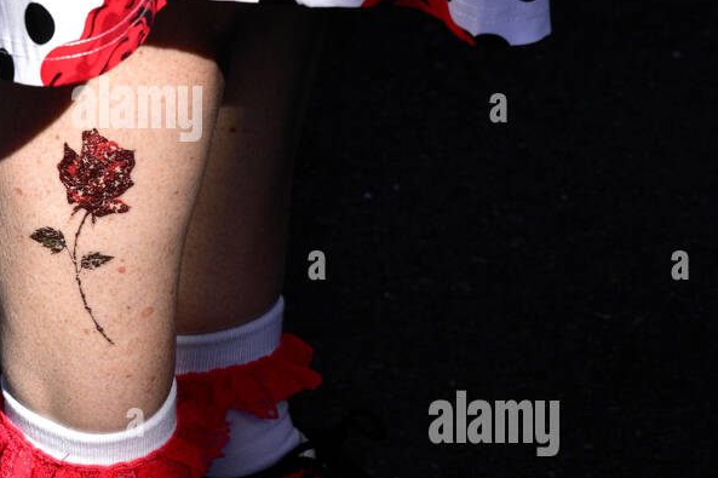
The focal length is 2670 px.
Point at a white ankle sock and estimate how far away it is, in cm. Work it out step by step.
Position in the image: (243, 425)
Edges: (234, 328), (256, 472)
Apparent span = √((256 - 234)² + (472 - 328)²) = 146 px
Actual span ≈ 7.5 cm
Distance from the camera = focal length × actual span / apparent span = 2670 × 7.5 / 146 = 137.2 cm
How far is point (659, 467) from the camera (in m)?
1.473
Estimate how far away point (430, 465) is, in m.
1.474
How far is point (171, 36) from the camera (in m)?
1.203
